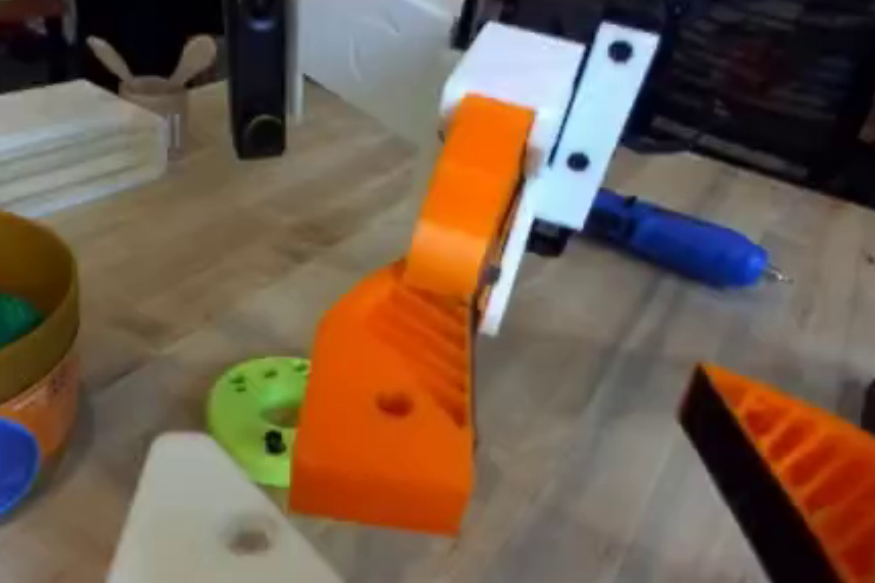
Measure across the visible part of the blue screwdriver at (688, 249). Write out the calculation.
Actual span ≈ 4.4 cm
Opposite edges: (680, 272), (699, 220)
Span in the image = sqrt((699 - 680)^2 + (272 - 220)^2) = 55 px
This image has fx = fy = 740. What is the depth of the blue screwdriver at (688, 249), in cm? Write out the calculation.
Depth = focal length * actual span / span in the image = 740 * 4.4 / 55 = 59.2 cm
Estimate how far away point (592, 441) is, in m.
0.442
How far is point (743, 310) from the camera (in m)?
0.597
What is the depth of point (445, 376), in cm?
15.9
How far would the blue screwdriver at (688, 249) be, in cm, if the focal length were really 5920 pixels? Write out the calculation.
Depth = focal length * actual span / span in the image = 5920 * 4.4 / 55 = 473.6 cm
